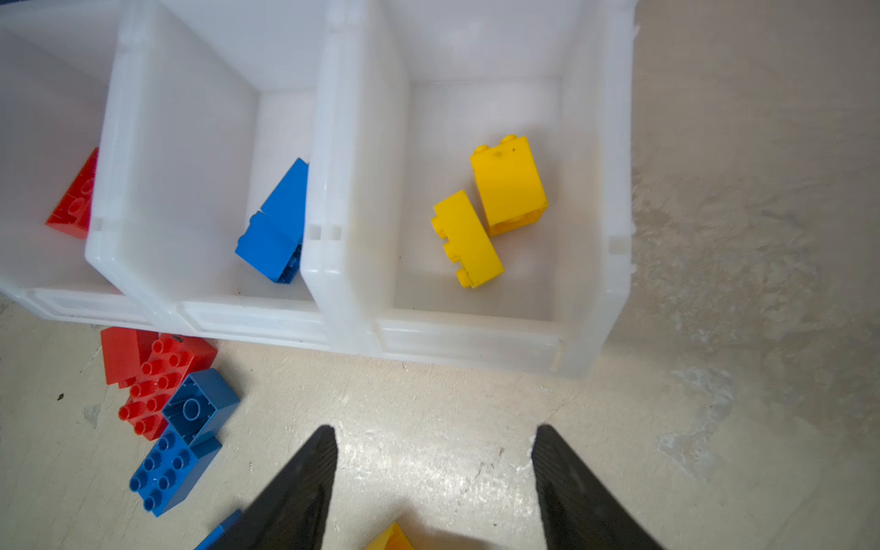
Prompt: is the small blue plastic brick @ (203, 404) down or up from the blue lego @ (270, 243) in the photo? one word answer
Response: down

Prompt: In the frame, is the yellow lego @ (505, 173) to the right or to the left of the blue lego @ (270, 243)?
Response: right

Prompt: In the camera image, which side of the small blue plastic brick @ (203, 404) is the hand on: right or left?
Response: right

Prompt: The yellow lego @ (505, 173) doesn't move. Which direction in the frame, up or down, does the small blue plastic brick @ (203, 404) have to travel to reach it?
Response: up

